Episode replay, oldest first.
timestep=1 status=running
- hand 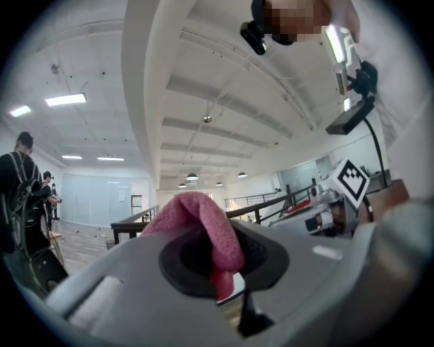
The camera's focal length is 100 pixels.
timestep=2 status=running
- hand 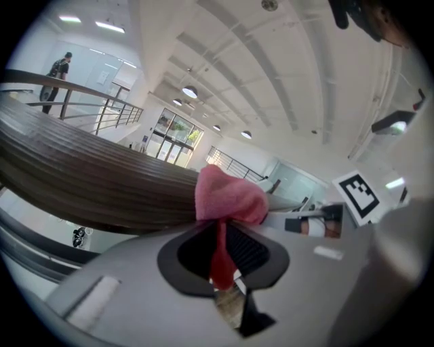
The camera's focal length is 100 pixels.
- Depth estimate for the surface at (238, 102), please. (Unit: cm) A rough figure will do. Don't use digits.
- four hundred forty centimetres
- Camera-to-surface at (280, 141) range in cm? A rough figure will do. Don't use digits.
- four hundred sixty-four centimetres
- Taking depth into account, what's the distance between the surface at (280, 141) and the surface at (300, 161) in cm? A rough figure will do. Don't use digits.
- one hundred thirty-nine centimetres
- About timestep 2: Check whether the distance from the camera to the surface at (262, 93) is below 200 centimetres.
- no
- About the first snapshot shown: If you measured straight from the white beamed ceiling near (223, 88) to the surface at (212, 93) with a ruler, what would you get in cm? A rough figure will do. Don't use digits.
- thirty-three centimetres
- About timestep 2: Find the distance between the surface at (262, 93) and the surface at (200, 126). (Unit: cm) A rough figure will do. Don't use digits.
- four hundred sixty-three centimetres
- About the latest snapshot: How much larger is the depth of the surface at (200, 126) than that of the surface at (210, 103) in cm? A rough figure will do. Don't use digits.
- one hundred twenty-one centimetres
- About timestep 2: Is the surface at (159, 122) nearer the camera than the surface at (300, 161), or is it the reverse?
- the surface at (300, 161)
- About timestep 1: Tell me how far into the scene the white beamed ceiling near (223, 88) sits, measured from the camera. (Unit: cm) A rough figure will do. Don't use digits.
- two hundred six centimetres
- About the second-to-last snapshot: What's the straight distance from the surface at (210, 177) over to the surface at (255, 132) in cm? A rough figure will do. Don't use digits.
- four hundred seventy-four centimetres
